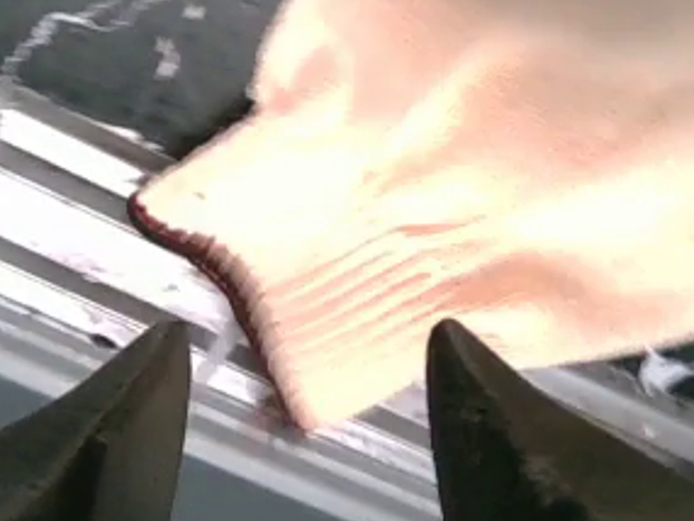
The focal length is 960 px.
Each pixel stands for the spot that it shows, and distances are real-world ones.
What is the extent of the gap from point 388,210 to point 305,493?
0.118 meters

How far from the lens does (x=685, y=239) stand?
19.2 cm

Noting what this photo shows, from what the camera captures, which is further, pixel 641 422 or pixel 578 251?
pixel 641 422

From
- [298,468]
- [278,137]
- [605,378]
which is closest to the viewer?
[278,137]

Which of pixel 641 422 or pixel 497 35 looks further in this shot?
pixel 641 422

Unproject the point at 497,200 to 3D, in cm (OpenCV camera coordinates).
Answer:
(3.1, -1.2, 19.5)

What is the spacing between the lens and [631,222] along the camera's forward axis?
0.193m

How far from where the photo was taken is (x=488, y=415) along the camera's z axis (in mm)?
115

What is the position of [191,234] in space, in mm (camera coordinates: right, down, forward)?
(-37, -6, 223)

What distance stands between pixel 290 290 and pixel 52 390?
0.090 meters

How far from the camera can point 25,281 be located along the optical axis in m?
0.244

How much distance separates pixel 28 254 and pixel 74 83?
5.5cm

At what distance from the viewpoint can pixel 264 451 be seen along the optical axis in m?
0.276

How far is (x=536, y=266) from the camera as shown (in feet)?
0.677

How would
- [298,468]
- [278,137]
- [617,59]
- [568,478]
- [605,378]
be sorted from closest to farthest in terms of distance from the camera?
[568,478] < [617,59] < [278,137] < [605,378] < [298,468]

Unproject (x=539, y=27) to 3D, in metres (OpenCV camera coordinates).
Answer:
(0.035, -0.042, 0.172)

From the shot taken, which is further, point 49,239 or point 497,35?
point 49,239

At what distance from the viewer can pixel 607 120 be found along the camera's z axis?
0.181m

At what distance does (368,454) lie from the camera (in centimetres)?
27.2

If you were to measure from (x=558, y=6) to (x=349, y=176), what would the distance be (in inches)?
2.19

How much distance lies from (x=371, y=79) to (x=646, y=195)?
0.059m

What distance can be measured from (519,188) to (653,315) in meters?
0.041

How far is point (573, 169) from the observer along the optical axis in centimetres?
18.9
